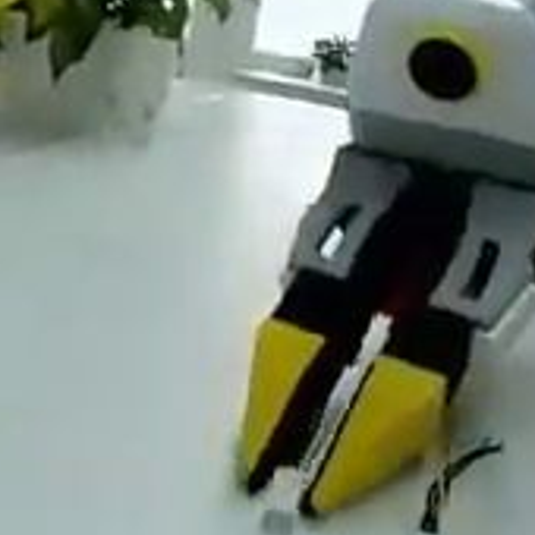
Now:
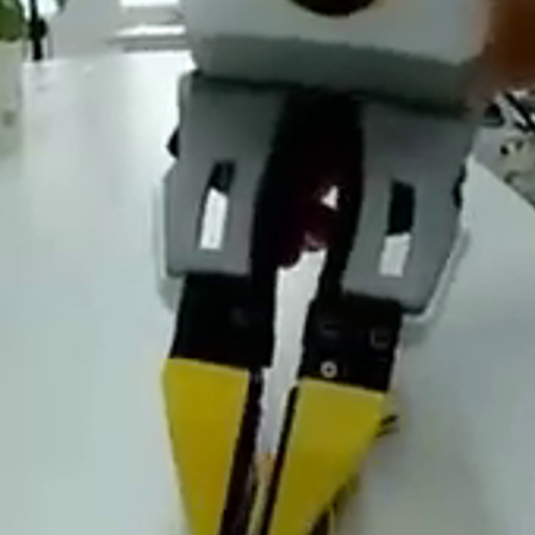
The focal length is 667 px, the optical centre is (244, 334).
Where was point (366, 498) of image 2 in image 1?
[467, 511]
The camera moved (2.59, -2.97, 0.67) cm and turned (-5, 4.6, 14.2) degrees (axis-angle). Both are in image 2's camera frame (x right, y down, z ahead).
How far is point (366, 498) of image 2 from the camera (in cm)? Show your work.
In image 1: (467, 511)
Lens distortion: too large to triangulate
Estimated depth: about 20.0 cm
